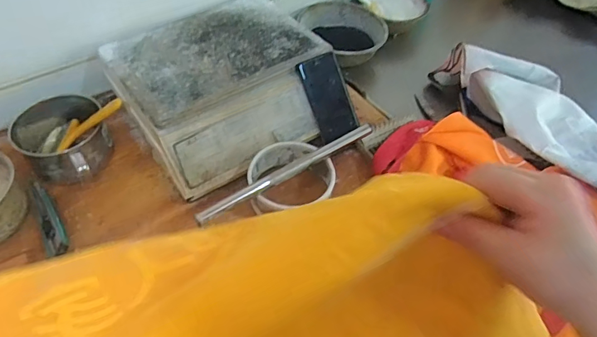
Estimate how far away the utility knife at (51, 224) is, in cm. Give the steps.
Edges: (37, 181), (56, 256)
Actual size parallel to the image plane ≈ 10.9 cm
Size in pixels = √((56 − 37)² + (256 − 181)²) = 77 px
Focal length ≈ 440 px
Depth = focal length × actual size ÷ size in pixels = 440 × 10.9 ÷ 77 = 62.3 cm
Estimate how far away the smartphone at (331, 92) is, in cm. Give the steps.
Edges: (313, 57), (343, 135)
Actual size parallel to the image plane ≈ 13.9 cm
Size in pixels = √((343 − 313)² + (135 − 57)²) = 84 px
Depth = focal length × actual size ÷ size in pixels = 440 × 13.9 ÷ 84 = 72.8 cm
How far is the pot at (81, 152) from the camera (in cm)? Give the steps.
Edges: (8, 139), (112, 139)
Actual size parallel to the image plane ≈ 16.0 cm
Size in pixels = 112 − 8 = 104 px
Depth = focal length × actual size ÷ size in pixels = 440 × 16.0 ÷ 104 = 67.7 cm
